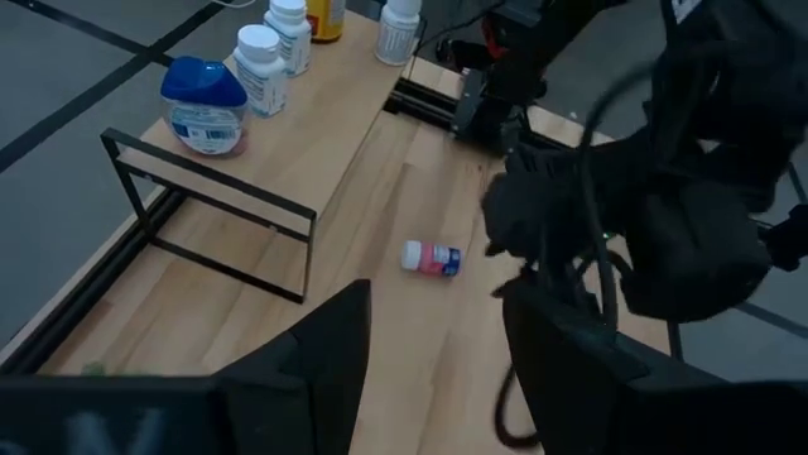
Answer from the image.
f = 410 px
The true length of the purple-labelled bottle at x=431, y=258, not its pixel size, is 8.1 cm.
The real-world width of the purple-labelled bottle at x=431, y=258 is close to 4.3 cm.
